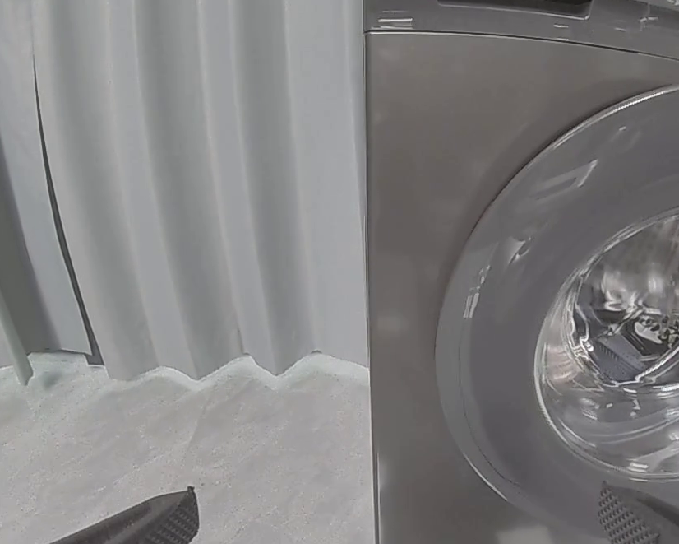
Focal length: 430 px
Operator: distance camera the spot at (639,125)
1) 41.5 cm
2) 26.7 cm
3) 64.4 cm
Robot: 2)
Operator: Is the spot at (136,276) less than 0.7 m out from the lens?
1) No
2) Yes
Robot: 1)
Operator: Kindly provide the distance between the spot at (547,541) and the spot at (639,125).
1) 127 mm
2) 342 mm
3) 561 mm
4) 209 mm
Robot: 3)
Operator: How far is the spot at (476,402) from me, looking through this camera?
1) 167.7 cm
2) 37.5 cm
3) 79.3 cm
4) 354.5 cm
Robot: 2)
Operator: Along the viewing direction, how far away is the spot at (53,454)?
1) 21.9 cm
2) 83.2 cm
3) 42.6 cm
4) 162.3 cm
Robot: 2)
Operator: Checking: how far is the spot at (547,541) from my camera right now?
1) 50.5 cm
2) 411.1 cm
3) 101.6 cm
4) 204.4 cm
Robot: 1)
